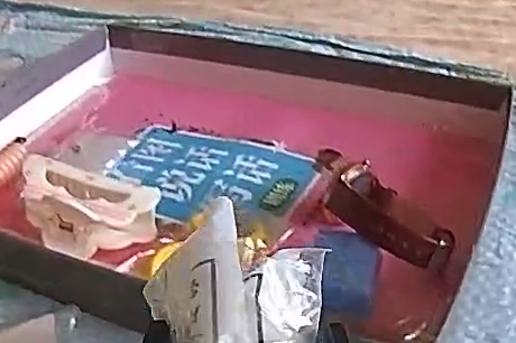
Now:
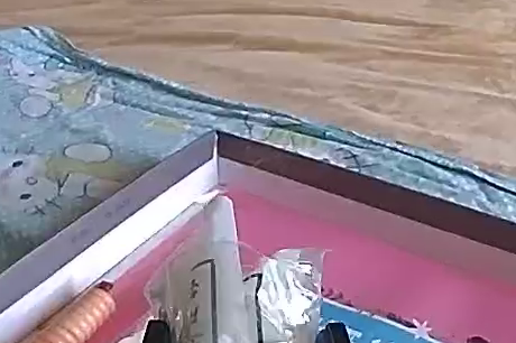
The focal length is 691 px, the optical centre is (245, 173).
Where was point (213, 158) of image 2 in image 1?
[107, 48]
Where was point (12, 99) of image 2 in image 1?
out of view
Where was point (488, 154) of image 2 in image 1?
[344, 29]
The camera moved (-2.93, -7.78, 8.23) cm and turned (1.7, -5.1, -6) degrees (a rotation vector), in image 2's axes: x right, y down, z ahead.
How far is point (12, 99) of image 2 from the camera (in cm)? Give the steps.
In image 1: out of view, so can't triangulate
Estimated depth: about 55.7 cm
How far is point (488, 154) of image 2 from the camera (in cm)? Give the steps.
In image 1: (344, 29)
Lens distortion: too large to triangulate
Estimated depth: about 47.7 cm
